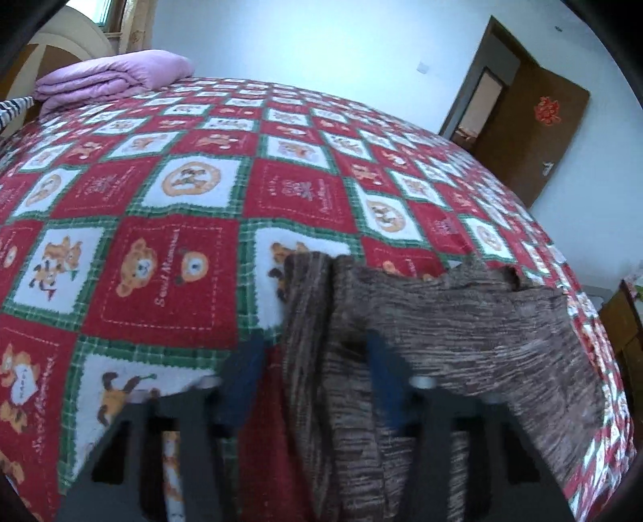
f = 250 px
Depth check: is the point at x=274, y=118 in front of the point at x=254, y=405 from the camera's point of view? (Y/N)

N.

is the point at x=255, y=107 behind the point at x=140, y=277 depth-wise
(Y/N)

Y.

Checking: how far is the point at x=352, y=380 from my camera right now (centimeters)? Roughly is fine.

Approx. 10 cm.

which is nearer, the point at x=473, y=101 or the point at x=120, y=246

The point at x=120, y=246.

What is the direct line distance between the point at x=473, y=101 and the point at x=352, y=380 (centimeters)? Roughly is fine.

Approx. 474 cm.

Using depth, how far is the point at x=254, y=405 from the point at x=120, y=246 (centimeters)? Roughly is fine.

Approx. 13 cm.

